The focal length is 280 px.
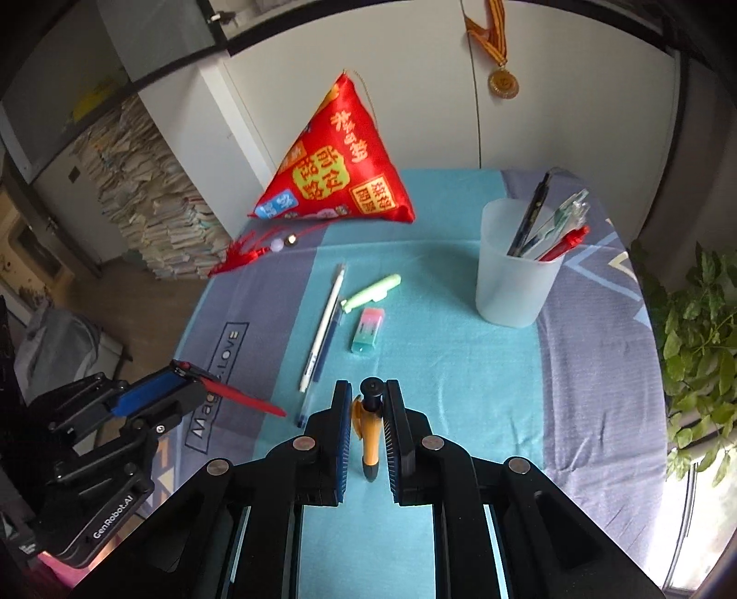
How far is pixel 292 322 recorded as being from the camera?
0.30 m

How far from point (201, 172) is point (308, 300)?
0.62 meters

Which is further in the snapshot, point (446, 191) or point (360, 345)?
point (446, 191)

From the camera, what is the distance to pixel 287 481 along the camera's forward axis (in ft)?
0.20

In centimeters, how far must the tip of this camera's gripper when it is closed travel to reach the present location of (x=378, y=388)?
1.8

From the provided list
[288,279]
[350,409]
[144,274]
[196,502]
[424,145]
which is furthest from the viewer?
[144,274]

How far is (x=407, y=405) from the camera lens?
22.8cm

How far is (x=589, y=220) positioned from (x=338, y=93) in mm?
358

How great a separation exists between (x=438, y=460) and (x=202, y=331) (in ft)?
1.16

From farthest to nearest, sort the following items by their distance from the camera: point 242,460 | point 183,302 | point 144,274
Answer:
point 144,274 → point 183,302 → point 242,460

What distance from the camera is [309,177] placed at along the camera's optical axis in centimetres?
29.7

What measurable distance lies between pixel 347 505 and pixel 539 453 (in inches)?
6.25

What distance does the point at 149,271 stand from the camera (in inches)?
60.89

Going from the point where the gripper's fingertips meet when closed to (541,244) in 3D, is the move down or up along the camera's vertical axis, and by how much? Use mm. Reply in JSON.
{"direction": "up", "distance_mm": 91}

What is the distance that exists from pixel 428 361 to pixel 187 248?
4.140 ft

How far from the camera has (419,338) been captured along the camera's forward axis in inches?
10.18

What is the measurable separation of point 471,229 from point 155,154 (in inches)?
39.24

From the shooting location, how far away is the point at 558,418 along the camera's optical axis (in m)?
0.18

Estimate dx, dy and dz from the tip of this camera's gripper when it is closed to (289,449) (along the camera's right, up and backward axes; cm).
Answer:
(-2.4, -0.3, 5.4)

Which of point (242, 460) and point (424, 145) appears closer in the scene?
point (242, 460)

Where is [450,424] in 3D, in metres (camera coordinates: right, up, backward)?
(0.068, -0.088, -0.210)

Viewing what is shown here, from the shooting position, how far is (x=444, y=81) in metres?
0.40

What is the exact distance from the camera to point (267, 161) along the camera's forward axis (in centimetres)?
64.1

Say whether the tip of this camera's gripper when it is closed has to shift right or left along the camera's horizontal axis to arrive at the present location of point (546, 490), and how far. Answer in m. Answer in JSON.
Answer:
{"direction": "right", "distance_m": 0.047}

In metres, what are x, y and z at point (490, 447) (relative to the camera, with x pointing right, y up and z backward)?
(0.097, -0.103, -0.190)

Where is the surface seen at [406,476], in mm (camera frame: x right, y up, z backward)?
(12, -46, -71)
